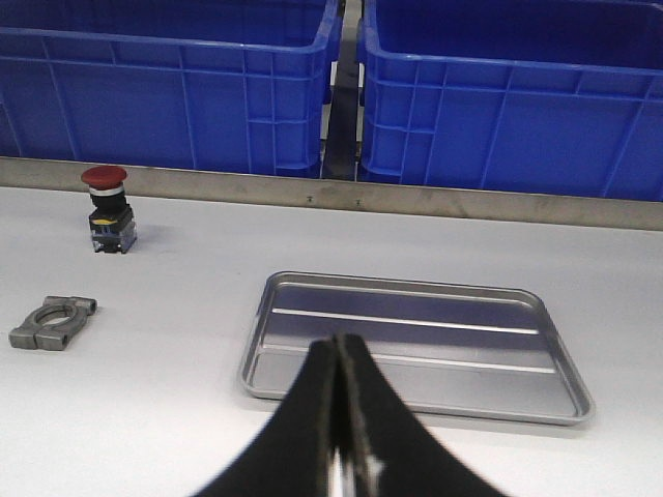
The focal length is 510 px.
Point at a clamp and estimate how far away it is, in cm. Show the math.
Location: (35, 333)
Opposite edges: (29, 348), (82, 297)
Size in pixels = sqrt((82 - 29)**2 + (348 - 297)**2) = 74 px
Physical size ~ 5.2 cm
Distance = focal length * physical size / size in pixels = 510 * 5.2 / 74 = 35.8 cm
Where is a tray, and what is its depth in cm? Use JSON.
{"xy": [461, 351], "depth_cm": 37.8}
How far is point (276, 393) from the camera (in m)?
0.328
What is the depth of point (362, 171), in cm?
57.2
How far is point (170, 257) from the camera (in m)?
0.473
